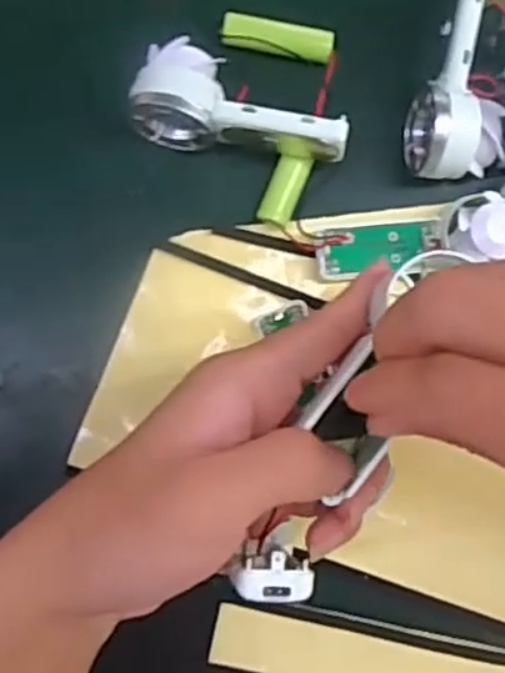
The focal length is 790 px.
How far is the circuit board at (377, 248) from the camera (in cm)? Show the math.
Edge pixels: (316, 259), (438, 238)
True span ≈ 5.5 cm
Apparent span = √((438 − 316)² + (259 − 238)²) = 124 px
Distance from the camera = focal length × true span ÷ apparent span = 790 × 5.5 ÷ 124 = 35.0 cm
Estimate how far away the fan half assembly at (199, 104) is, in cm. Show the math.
Edge pixels: (144, 61), (340, 160)
True span ≈ 9.6 cm
Apparent span = √((340 − 144)² + (160 − 61)²) = 220 px
Distance from the camera = focal length × true span ÷ apparent span = 790 × 9.6 ÷ 220 = 34.5 cm
